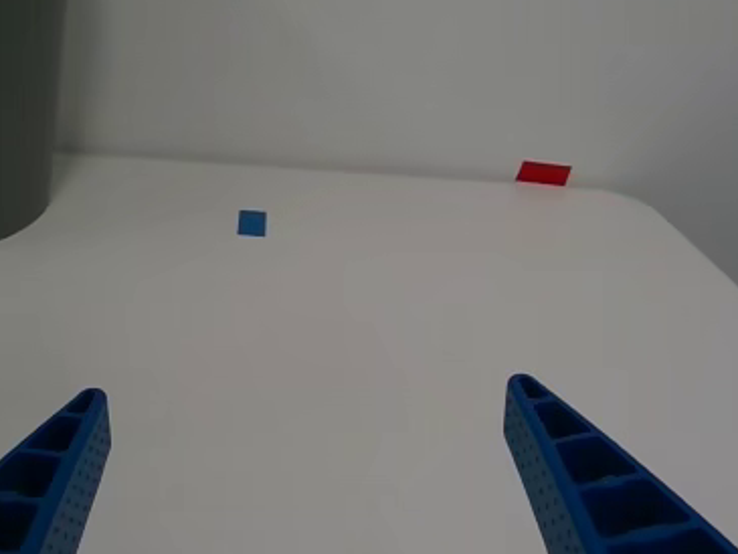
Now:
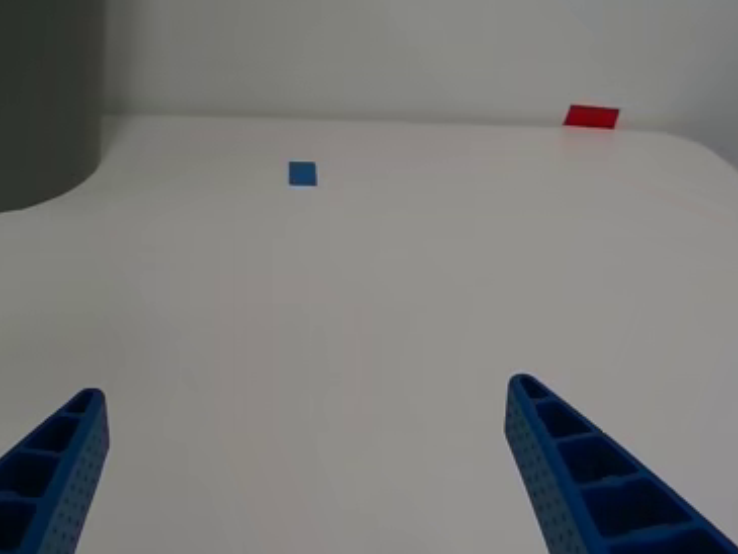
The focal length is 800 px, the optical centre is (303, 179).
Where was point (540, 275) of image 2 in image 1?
[480, 336]
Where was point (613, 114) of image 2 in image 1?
[565, 171]
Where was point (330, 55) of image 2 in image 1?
[287, 103]
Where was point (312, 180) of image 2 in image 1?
[261, 231]
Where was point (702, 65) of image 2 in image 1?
[649, 128]
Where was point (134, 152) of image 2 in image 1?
[86, 193]
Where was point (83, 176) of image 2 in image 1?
[33, 217]
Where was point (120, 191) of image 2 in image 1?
[69, 233]
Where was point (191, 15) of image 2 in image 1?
[150, 58]
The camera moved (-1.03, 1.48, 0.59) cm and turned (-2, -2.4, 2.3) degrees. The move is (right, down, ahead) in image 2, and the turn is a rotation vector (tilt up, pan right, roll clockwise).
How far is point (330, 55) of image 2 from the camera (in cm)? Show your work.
In image 1: (287, 103)
Lens distortion: small
With the camera's turn undone = (287, 103) rotated by (2, 2.4, -2.3) degrees = (317, 75)
Shift in y = 75 − 55 = 20 px
Pixels from centre = 75 − 179 = -104 px
Depth = (focal length × move down − pixels from centre × move ahead) / shift = (800 × 1.48 − (-104) × 0.59) / 20 = (1184 − (-61.36)) / 20 = 1245.36 / 20 = 62.3 cm
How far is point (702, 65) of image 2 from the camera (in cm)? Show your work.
In image 1: (649, 128)
Lens distortion: small
With the camera's turn undone = (649, 128) rotated by (2, 2.4, -2.3) degrees = (688, 84)
Shift in y = 84 − 65 = 19 px
Pixels from centre = 84 − 179 = -95 px
Depth = (focal length × move down − pixels from centre × move ahead) / shift = (800 × 1.48 − (-95) × 0.59) / 19 = (1184 − (-56.05)) / 19 = 1240.05 / 19 = 65.3 cm
